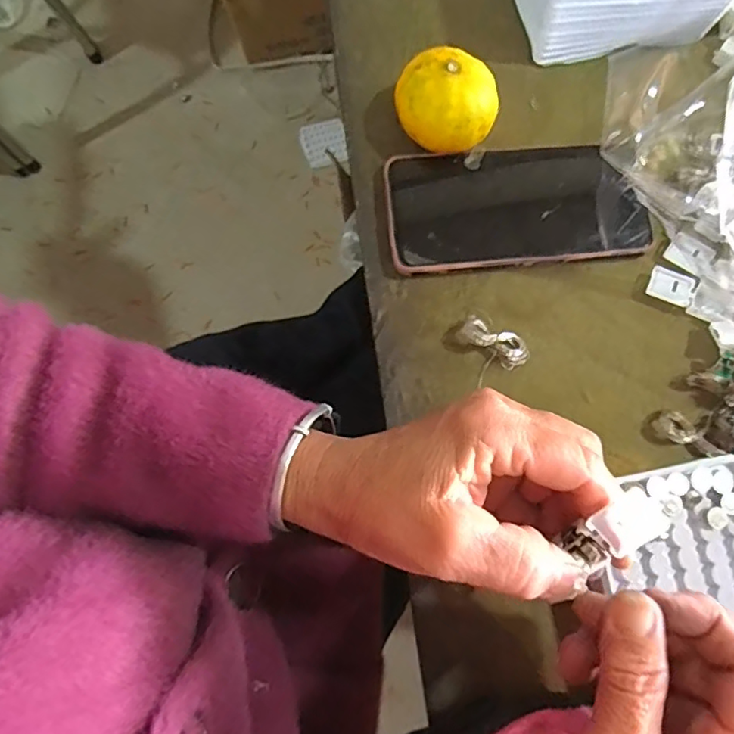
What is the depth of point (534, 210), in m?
0.36
